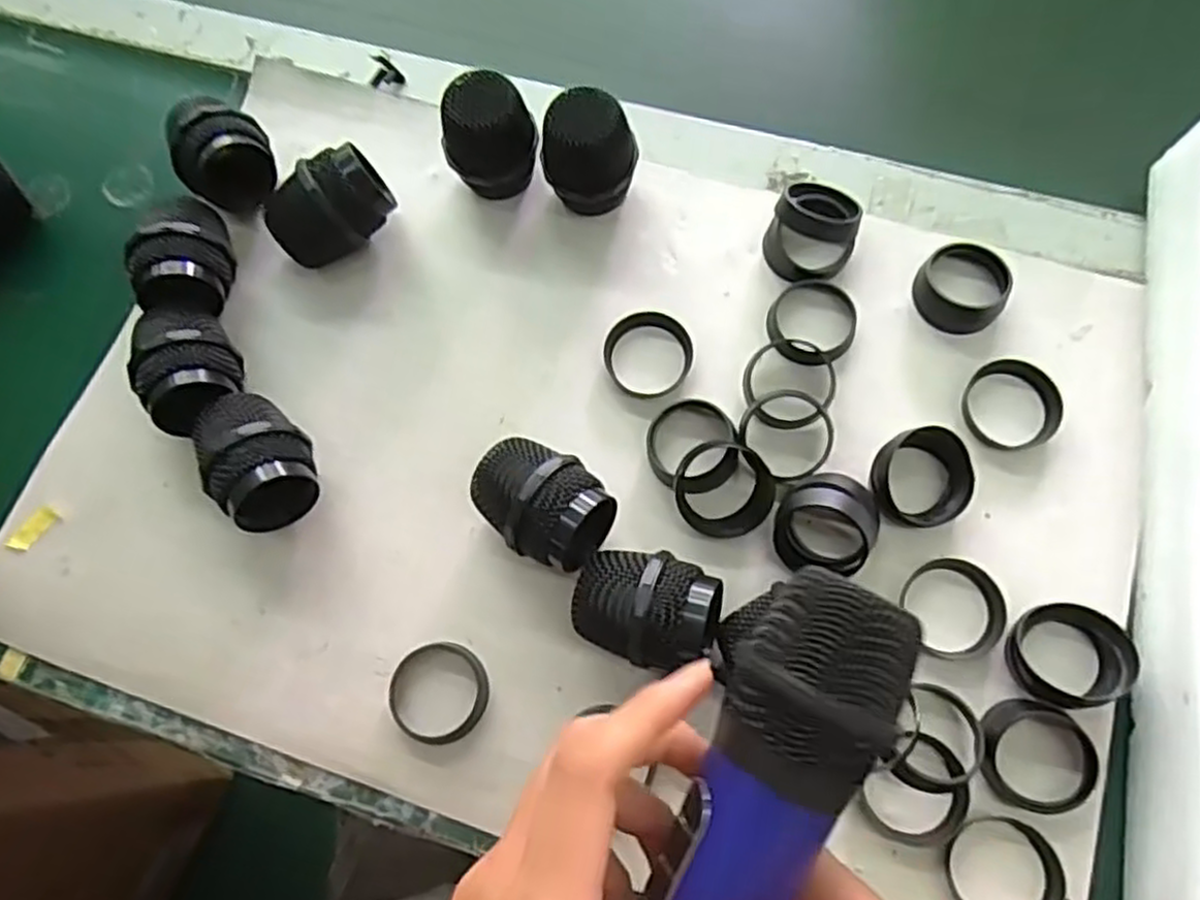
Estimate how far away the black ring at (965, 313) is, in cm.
38.9
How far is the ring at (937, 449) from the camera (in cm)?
35.7
